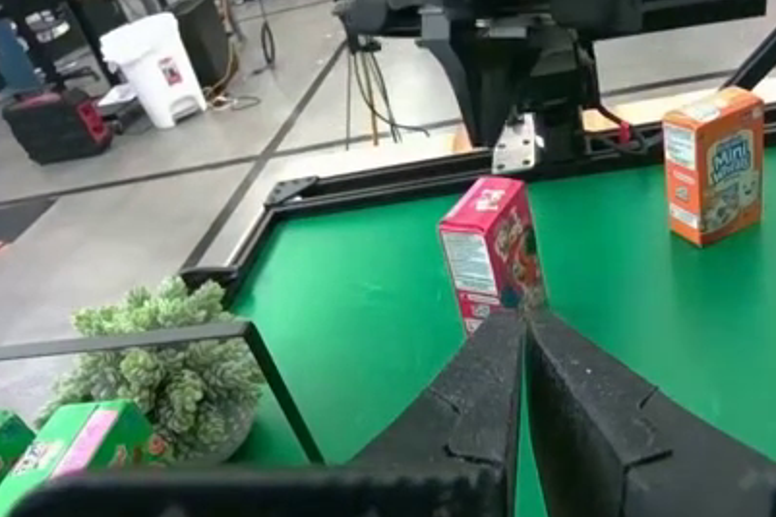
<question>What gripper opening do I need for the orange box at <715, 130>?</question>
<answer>I'd put it at 83 mm.</answer>
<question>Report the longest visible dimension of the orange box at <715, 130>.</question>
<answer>129 mm end to end.</answer>
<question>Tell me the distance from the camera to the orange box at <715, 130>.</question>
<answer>Its depth is about 515 mm.</answer>
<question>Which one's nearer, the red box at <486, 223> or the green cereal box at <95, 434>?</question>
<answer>The closer one is the green cereal box.</answer>
